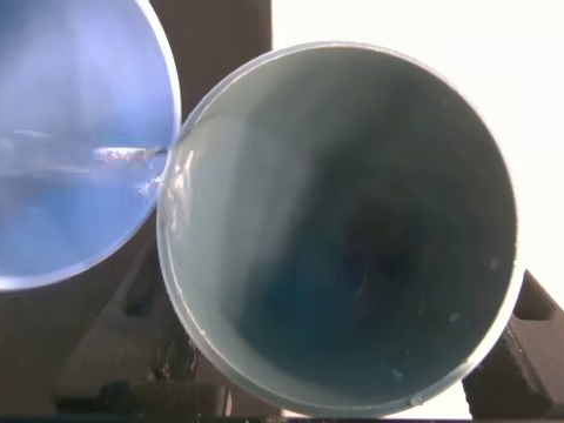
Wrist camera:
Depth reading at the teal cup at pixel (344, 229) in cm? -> 13.5 centimeters
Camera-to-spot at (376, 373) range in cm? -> 8.0 centimeters
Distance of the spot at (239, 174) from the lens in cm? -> 9.9 centimeters
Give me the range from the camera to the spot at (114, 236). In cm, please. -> 9.8 centimeters
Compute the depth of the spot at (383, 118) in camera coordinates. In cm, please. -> 9.3 centimeters
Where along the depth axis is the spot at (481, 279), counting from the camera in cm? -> 7.8 centimeters
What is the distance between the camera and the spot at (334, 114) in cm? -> 9.6 centimeters
